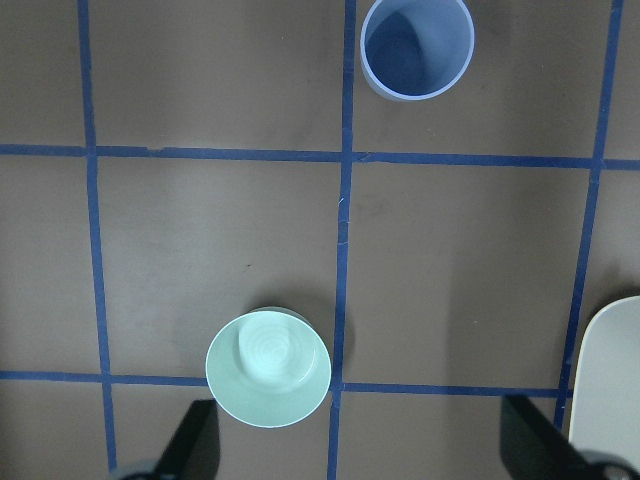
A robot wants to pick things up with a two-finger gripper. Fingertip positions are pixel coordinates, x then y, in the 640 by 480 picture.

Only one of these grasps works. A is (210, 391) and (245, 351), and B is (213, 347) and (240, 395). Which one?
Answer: A

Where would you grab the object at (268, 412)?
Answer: [[305, 369], [338, 377]]

